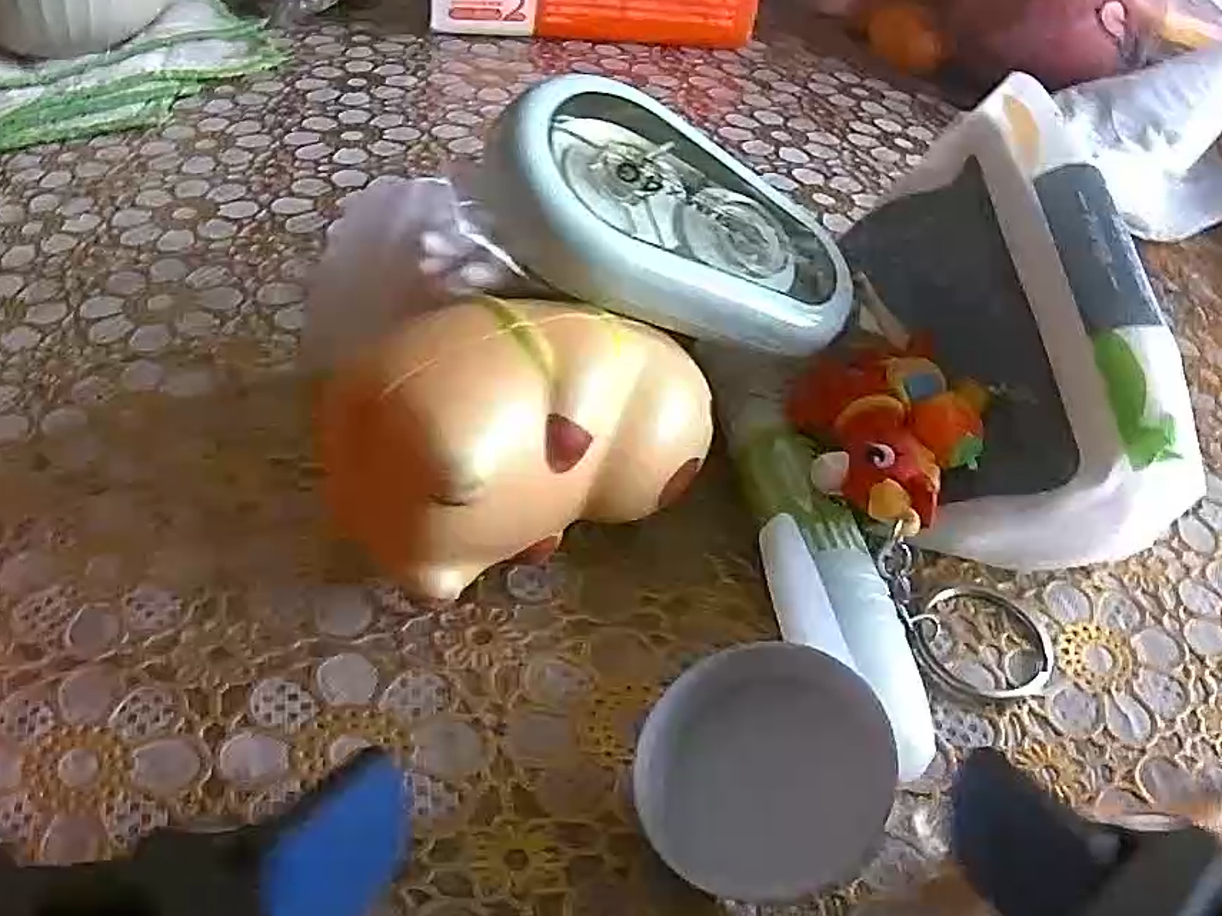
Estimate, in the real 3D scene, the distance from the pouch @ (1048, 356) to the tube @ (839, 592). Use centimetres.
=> roughly 6.8 centimetres
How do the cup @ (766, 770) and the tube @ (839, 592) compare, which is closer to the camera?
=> It's the cup.
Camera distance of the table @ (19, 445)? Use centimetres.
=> 20.4 centimetres.
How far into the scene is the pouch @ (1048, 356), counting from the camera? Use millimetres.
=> 206 millimetres from the camera.
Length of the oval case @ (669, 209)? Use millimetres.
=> I'd say 77 millimetres.
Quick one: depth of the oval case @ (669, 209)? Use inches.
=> 7.9 inches from the camera.
